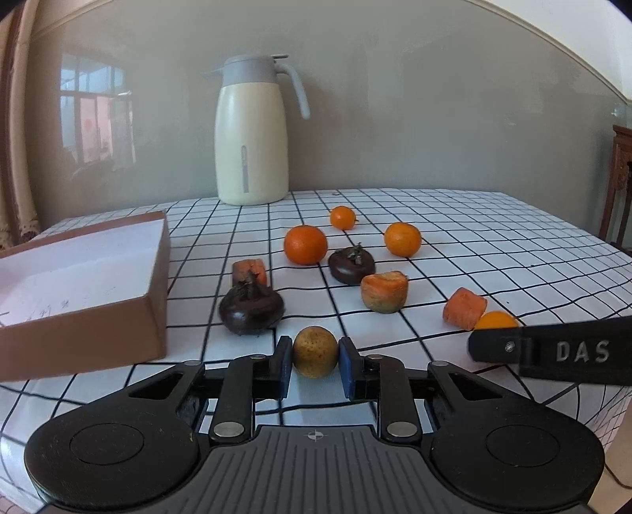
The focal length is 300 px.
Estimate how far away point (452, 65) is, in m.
0.519
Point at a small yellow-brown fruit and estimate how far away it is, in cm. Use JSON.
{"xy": [315, 350], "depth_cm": 13.6}
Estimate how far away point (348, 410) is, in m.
0.137
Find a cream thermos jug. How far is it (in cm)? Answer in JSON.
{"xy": [251, 133], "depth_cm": 43.4}
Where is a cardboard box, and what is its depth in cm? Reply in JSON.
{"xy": [84, 295], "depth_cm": 22.1}
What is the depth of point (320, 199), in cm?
52.3
